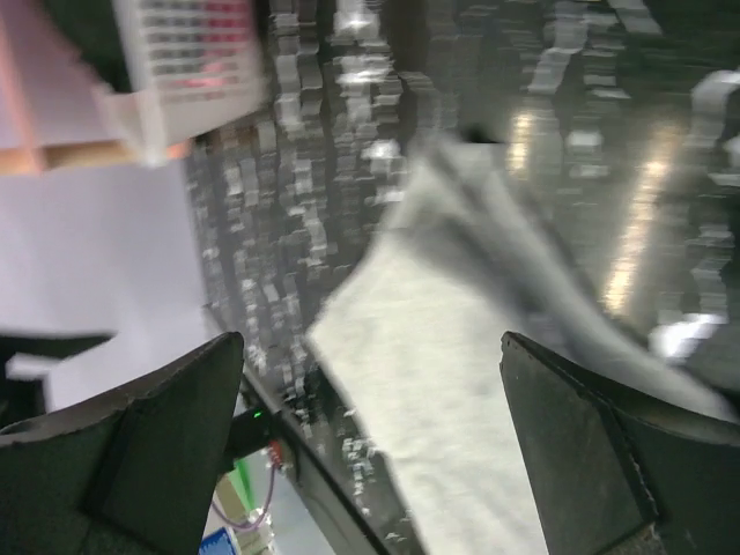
the spot at 453,157 range from camera: 24.0 cm.
the spot at 260,319 behind the spot at 290,249 (depth): 15.1 cm.
the spot at 670,332 farther than the spot at 132,438 by: 9.2 cm.
depth reading for the spot at 719,303: 15.7 cm.
estimated depth of the spot at 421,245: 22.7 cm.
Distance (the spot at 670,332, the spot at 421,245): 11.2 cm.
range the spot at 719,303 to the spot at 132,438: 18.3 cm.
